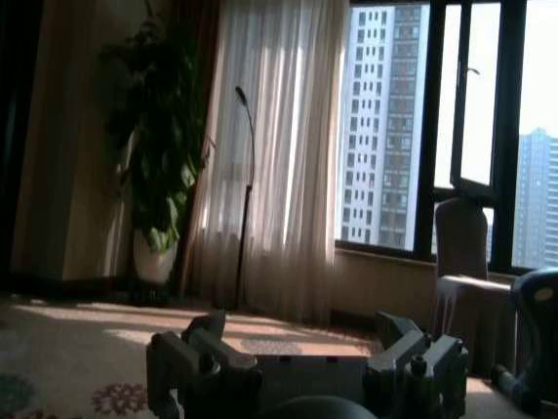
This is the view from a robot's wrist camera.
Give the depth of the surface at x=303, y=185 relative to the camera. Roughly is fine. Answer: About 273 centimeters.
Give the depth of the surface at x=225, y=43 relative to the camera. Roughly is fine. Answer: About 311 centimeters.
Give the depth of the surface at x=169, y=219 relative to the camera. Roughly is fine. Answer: About 229 centimeters.
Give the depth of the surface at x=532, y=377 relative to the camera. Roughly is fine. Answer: About 157 centimeters.
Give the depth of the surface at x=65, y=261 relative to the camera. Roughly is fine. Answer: About 221 centimeters.
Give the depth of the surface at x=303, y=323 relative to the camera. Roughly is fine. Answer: About 252 centimeters.
